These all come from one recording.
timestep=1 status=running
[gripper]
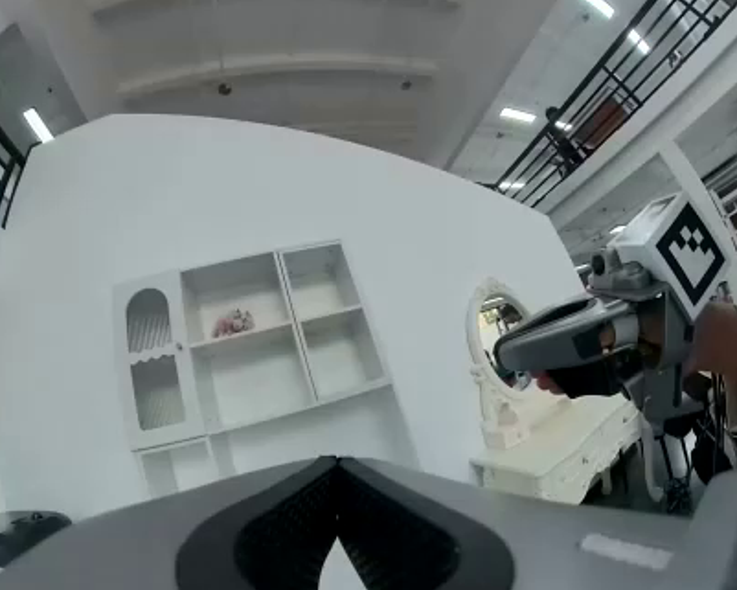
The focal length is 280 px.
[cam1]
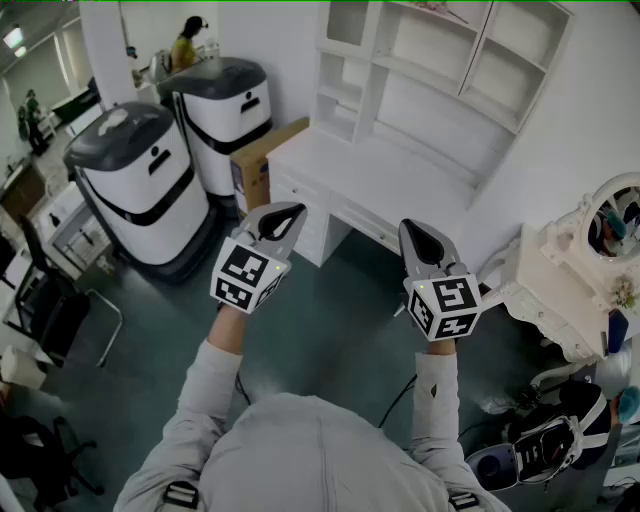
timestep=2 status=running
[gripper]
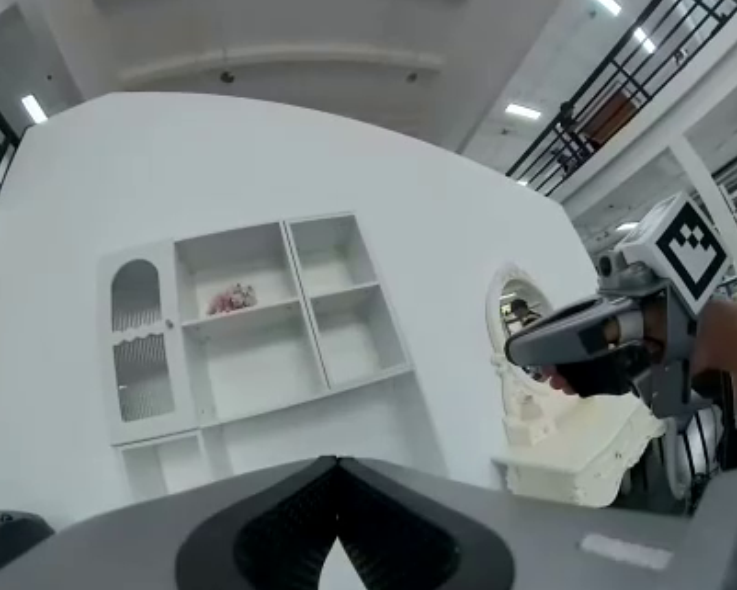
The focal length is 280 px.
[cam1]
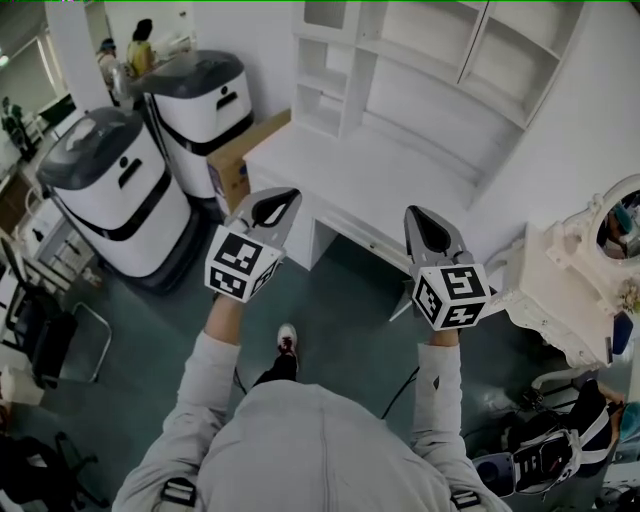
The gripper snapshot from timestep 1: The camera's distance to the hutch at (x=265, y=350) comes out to 114 centimetres.
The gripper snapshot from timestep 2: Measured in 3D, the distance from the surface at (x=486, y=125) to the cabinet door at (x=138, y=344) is 611 centimetres.
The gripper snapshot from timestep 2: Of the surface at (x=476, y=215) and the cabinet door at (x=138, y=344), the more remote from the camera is the surface at (x=476, y=215).
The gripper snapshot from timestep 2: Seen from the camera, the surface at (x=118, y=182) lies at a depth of 107 centimetres.
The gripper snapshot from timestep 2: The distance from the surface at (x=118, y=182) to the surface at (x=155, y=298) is 92 centimetres.
